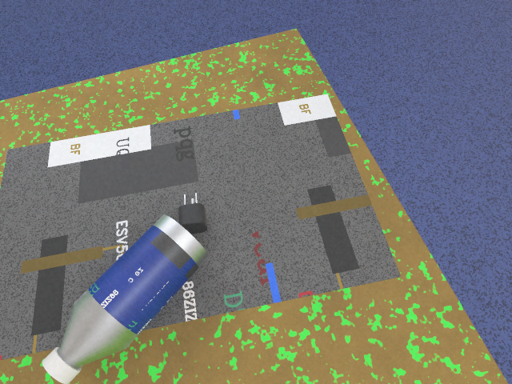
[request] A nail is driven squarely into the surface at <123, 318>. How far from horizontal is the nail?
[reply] 47°
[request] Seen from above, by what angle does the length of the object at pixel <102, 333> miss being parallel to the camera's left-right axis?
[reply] 51°
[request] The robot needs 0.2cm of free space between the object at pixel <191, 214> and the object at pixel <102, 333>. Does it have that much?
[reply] yes
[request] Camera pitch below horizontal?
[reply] 61°
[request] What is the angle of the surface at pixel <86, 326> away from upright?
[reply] 60°
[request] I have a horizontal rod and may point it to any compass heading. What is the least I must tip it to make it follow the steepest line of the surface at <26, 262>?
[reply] 0°
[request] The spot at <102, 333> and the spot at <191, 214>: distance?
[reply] 13.9cm
